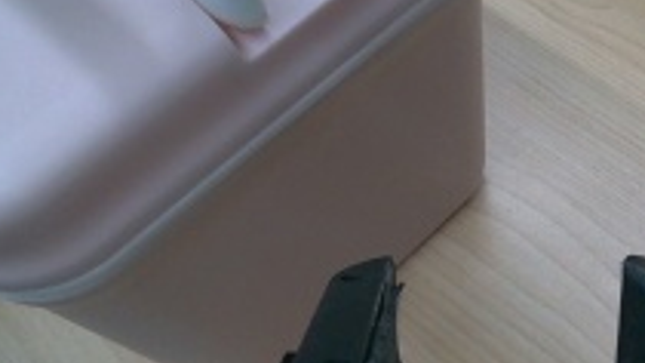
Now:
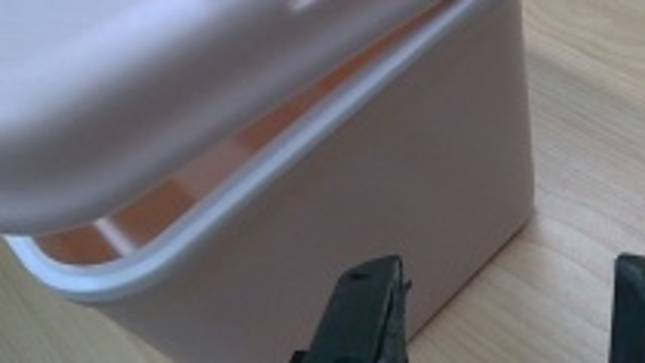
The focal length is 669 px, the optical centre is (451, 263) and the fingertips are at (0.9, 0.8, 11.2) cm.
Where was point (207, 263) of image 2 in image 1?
[157, 262]
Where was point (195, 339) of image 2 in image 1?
[147, 328]
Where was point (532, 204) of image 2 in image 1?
[483, 173]
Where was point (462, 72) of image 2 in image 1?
[417, 62]
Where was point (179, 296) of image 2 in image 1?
[127, 292]
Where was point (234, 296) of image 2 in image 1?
[186, 288]
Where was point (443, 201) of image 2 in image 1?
[393, 182]
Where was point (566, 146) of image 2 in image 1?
[519, 112]
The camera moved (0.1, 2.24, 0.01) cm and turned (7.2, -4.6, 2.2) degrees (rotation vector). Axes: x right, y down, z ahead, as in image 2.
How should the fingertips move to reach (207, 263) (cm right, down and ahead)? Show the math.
Same point in image 1: (157, 262)
Lens distortion: small
Corrected for the turn = (157, 262) rotated by (-7.2, 4.6, -2.2) degrees = (219, 355)
Parallax in y = 355 − 263 = 92 px
Pixels from centre = 355 − 263 = 92 px
Depth = (focal length × move down − pixels from centre × move ahead) / parallax = (669 × 2.24 − 92 × 0.01) / 92 = (1498.56 − 0.92) / 92 = 1497.64 / 92 = 16.3 cm
Right of the camera = (x − centre x) × depth / focal length = (207 − 451) × 16.3 / 669 = -5.9 cm
Down from the camera = (y − centre y) × depth / focal length = (263 − 263) × 16.3 / 669 = 0.0 cm
Offset = (right, down, depth) − fingertips = (-5.9, 0.0, 16.3) − (0.9, 0.8, 11.2) = (-6.8, -0.8, 5.1) cm
Is that point where the fingertips would close? no
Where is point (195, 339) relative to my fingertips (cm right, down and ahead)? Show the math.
Same point in image 1: (147, 328)
Lens distortion: small
Corrected for the turn = (147, 328) rotated by (-7.2, 4.6, -2.2) degrees = (208, 421)
Parallax in y = 421 − 339 = 82 px
Pixels from centre = 421 − 263 = 158 px
Depth = (focal length × move down − pixels from centre × move ahead) / parallax = (669 × 2.24 − 158 × 0.01) / 82 = (1498.56 − 1.58) / 82 = 1496.98 / 82 = 18.3 cm
Right of the camera = (x − centre x) × depth / focal length = (195 − 451) × 18.3 / 669 = -7.0 cm
Down from the camera = (y − centre y) × depth / focal length = (339 − 263) × 18.3 / 669 = 2.1 cm
Offset = (right, down, depth) − fingertips = (-7.0, 2.1, 18.3) − (0.9, 0.8, 11.2) = (-7.9, 1.3, 7.1) cm
Is that point where the fingertips would close? no
